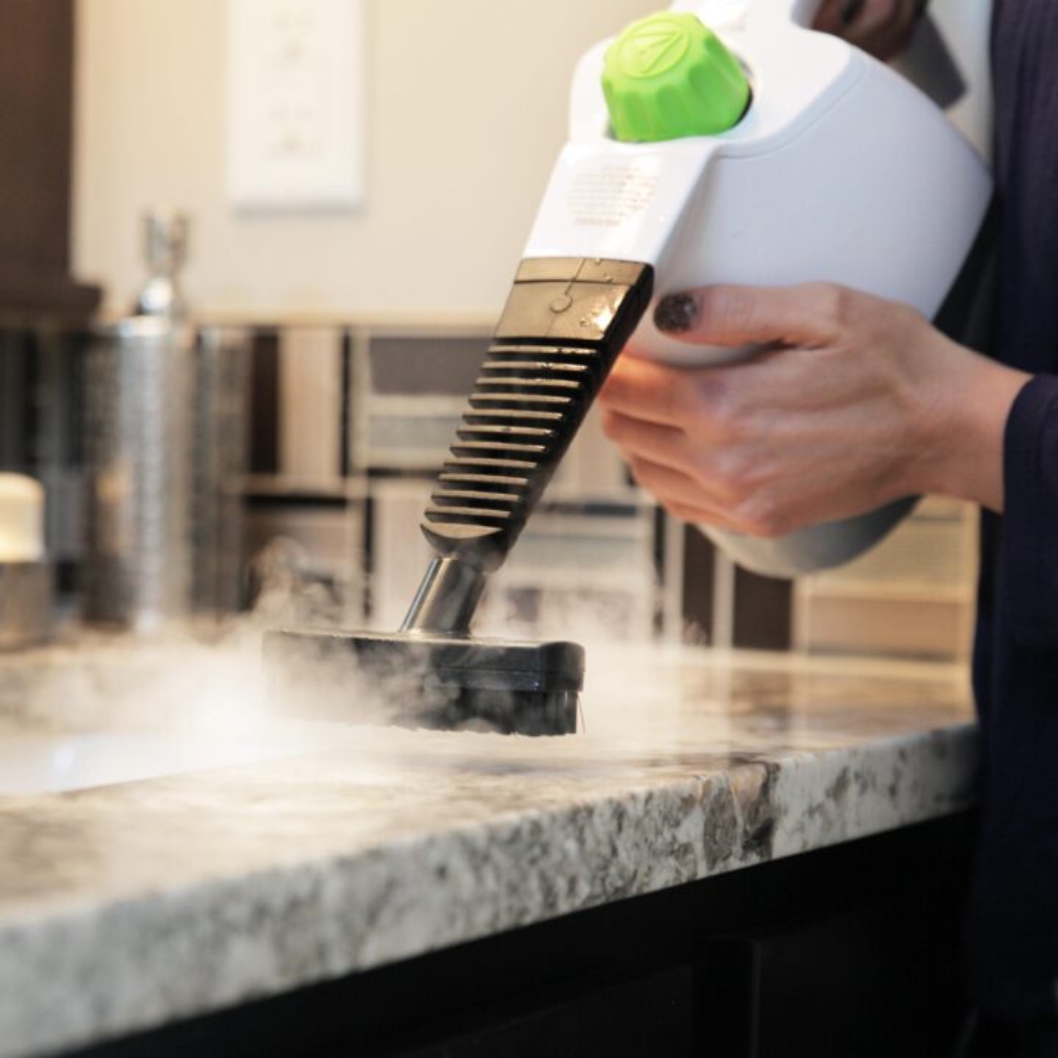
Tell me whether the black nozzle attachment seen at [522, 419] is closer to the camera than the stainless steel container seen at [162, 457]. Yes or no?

yes

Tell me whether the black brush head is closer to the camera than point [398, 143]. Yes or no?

yes

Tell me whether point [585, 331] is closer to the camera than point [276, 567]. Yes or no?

yes

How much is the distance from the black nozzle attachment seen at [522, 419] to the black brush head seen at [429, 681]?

It comes to 11 cm.

